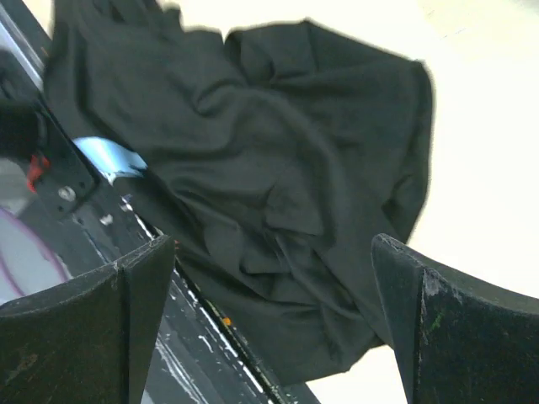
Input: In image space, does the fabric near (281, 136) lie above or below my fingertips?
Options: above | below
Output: above
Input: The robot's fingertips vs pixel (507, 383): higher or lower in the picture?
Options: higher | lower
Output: higher
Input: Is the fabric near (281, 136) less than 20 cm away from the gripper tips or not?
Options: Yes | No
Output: Yes
